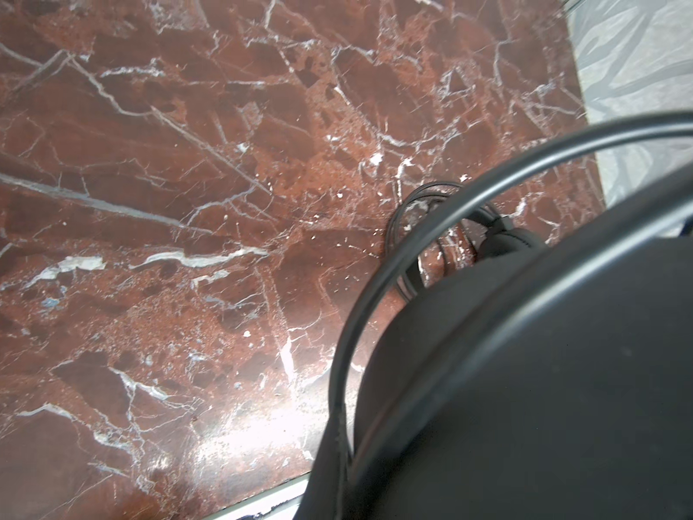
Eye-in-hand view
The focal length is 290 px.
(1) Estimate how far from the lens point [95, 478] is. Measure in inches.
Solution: 10.1in
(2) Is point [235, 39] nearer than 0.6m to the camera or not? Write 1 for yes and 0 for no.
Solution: 1
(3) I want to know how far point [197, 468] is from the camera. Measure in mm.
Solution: 284mm
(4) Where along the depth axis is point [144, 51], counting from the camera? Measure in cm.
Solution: 31.2cm
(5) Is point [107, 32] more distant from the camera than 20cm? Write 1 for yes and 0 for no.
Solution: 1
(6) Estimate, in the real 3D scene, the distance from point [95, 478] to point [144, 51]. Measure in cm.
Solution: 38.3cm
